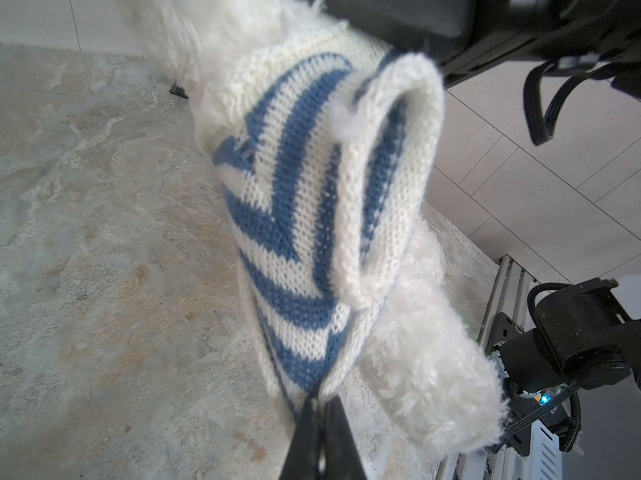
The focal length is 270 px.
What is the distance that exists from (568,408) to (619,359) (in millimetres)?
153

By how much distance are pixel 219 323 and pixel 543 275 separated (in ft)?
2.224

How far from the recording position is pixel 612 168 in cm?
47.7

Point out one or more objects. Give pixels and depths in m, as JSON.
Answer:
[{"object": "blue-and-white striped knit shirt", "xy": [295, 208], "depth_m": 0.072}]

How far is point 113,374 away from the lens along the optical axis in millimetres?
199

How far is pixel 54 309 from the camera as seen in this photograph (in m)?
0.210

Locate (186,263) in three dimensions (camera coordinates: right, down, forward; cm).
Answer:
(-14.0, 2.4, 28.0)

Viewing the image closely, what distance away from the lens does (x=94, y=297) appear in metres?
0.227

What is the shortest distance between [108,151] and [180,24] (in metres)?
0.331

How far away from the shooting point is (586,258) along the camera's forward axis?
0.535 m

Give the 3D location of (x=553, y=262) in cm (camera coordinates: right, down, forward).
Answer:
(49.8, 4.7, 56.9)

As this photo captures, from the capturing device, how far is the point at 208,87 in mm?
79

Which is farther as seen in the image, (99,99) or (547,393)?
(99,99)

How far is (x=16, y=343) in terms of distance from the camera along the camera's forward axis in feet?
0.618

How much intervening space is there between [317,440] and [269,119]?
8.0 cm

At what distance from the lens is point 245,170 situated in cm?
7.3

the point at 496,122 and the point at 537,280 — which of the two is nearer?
the point at 496,122
